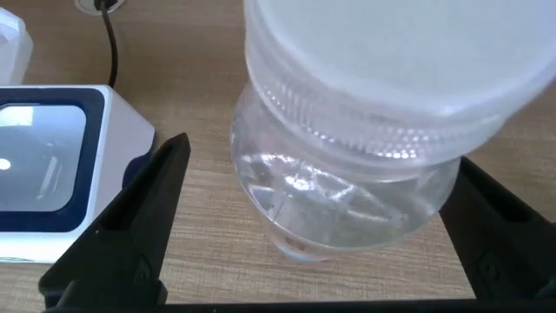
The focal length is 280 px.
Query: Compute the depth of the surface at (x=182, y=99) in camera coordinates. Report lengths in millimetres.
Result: 256 mm
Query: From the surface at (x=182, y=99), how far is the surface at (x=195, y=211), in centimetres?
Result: 10.5 cm
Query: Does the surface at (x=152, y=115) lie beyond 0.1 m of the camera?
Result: yep
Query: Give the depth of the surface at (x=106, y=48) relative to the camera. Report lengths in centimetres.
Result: 27.8 cm
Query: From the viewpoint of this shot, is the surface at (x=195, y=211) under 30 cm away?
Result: yep
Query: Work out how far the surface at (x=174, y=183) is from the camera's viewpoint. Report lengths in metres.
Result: 0.101 m
